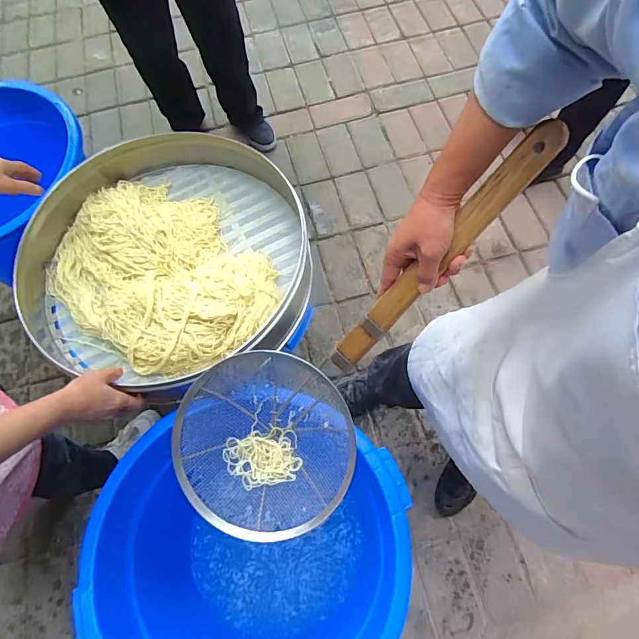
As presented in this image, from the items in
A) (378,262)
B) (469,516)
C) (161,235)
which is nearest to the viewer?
(161,235)

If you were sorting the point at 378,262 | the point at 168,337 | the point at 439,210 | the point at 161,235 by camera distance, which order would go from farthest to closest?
1. the point at 378,262
2. the point at 161,235
3. the point at 168,337
4. the point at 439,210

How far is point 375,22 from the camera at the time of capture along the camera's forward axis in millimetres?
1963

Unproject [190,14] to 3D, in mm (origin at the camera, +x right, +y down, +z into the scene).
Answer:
(-419, -993, 1395)

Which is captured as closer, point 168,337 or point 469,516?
point 168,337

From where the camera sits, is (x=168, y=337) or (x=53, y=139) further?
(x=53, y=139)

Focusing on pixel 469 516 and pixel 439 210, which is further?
pixel 469 516

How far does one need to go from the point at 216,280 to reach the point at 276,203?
0.246 metres

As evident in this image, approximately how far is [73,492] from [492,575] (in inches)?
40.56

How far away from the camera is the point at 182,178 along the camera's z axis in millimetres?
963

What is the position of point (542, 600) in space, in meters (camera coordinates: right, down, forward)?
(0.557, 0.700, 1.069)

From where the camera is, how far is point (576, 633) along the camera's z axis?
3.399 feet

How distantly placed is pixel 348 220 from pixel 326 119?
51.3 centimetres

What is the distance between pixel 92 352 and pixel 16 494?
263 millimetres

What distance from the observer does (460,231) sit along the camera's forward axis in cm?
47.8

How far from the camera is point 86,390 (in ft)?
2.068

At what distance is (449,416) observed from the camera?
2.217ft

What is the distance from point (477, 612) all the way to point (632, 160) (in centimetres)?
119.8

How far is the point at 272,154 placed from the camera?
65.42 inches

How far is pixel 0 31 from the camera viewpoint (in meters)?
1.969

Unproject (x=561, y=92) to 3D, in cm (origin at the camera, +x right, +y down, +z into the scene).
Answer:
(21.3, -19.9, 37.7)

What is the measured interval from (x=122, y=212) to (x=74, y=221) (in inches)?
5.49

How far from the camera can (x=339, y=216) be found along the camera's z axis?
1.564 metres
